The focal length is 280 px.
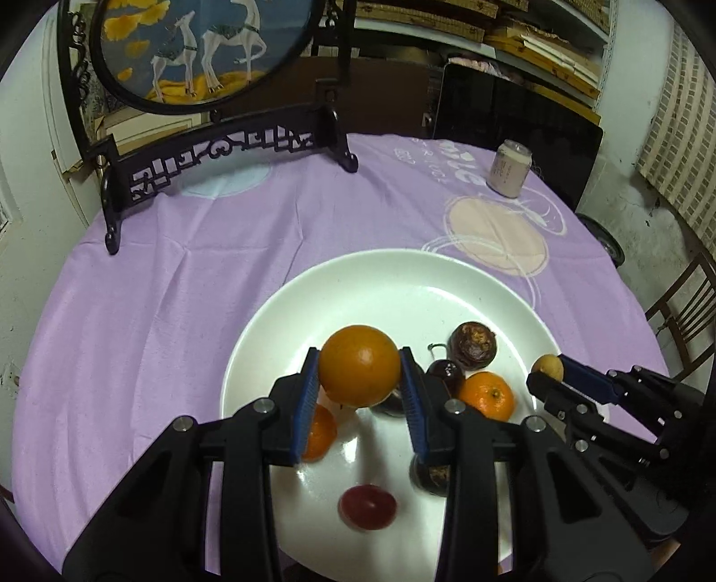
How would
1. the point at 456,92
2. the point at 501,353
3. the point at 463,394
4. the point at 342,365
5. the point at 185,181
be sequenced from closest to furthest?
the point at 342,365 → the point at 463,394 → the point at 501,353 → the point at 185,181 → the point at 456,92

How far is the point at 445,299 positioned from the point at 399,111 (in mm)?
965

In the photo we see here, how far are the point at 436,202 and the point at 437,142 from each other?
26.4cm

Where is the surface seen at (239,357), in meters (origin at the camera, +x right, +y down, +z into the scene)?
(-0.076, 0.046, 0.159)

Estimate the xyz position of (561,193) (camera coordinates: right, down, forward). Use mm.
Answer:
(1074, -482, 1103)

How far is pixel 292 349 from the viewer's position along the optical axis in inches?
7.44

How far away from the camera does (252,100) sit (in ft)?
2.594

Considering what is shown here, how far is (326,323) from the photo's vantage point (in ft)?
0.681

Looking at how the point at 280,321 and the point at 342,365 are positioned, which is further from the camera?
the point at 280,321

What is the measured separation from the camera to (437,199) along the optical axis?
36.6cm

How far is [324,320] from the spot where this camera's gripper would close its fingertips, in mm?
82

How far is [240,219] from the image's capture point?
0.302m

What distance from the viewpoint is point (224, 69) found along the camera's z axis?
0.780 feet

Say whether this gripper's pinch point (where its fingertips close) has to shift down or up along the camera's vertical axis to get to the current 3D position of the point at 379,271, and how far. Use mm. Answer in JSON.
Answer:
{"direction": "up", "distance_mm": 46}

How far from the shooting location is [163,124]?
29.09 inches

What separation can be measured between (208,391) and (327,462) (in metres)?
0.099

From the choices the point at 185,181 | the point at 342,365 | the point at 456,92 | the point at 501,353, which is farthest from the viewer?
the point at 456,92

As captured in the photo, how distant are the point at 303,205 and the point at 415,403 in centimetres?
29.1

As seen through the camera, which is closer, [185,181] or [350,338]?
[350,338]

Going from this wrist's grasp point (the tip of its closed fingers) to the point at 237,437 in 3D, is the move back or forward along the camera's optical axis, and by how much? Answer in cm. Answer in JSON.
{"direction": "back", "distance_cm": 6.9}

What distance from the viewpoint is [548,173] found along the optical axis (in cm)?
102.9

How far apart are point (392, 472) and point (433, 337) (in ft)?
0.365

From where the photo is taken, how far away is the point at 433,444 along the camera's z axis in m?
0.065

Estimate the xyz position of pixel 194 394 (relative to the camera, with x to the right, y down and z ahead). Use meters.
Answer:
(-0.122, 0.082, 0.167)

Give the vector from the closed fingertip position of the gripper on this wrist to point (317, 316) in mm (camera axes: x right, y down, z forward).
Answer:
(-31, -10, 76)

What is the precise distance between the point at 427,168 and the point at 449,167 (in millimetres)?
49

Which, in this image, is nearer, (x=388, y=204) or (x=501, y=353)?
(x=501, y=353)
